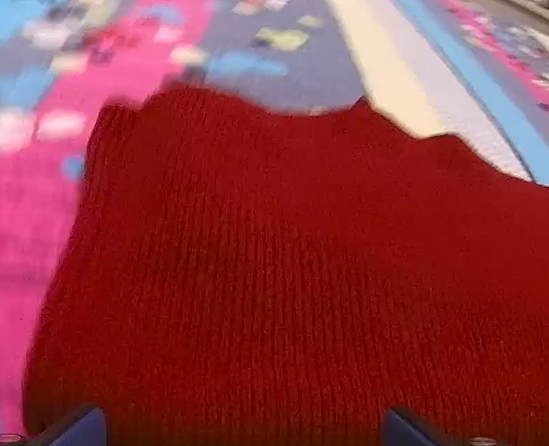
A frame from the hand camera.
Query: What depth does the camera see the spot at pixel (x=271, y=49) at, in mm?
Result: approximately 625 mm
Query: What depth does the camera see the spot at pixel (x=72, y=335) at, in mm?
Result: approximately 196 mm
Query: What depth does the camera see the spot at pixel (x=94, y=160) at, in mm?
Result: approximately 303 mm
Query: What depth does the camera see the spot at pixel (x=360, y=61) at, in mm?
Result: approximately 682 mm
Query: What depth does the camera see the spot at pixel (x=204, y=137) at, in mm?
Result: approximately 335 mm
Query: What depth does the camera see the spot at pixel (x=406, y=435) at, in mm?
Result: approximately 115 mm
